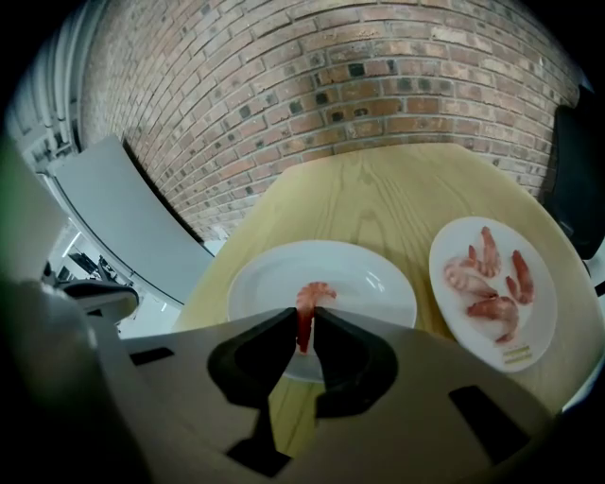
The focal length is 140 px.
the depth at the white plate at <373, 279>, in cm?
11.1 cm
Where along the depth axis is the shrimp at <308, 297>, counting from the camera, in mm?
121 mm
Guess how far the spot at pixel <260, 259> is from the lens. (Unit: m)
0.171 m
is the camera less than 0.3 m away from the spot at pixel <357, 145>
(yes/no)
no
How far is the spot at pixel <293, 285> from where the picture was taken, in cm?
14.4 cm
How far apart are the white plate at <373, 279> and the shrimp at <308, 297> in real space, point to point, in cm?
5.9 cm
